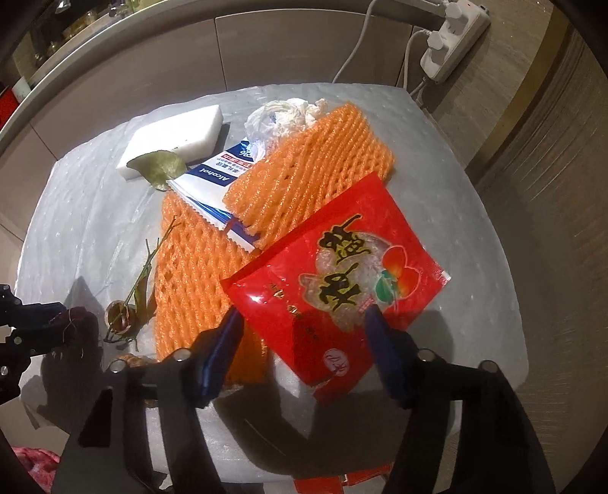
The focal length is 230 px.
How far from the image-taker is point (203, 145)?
0.161m

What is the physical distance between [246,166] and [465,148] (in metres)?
0.313

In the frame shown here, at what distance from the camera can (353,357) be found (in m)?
0.113

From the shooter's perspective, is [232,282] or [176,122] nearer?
[232,282]

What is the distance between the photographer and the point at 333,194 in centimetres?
13.7

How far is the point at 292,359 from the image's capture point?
0.110m

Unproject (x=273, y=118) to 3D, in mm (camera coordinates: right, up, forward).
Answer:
(-21, 92, 144)

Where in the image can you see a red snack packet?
(334, 273)

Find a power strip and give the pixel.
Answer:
[452,38]

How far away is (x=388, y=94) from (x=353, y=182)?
0.201 metres

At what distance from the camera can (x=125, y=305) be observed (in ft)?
0.388

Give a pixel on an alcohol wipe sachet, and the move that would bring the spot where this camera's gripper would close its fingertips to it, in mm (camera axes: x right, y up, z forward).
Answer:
(213, 182), offset (-59, 80, 9)

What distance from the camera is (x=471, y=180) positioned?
0.716ft

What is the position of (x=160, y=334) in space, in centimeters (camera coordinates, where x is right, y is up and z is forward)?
(-8.3, -4.8, 11.0)

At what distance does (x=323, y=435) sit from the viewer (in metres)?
0.104

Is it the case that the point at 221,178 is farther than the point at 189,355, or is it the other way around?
the point at 221,178

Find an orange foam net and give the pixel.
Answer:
(193, 273)

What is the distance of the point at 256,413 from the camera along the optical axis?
10.8 centimetres

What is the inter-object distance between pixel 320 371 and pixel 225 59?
15.21 inches
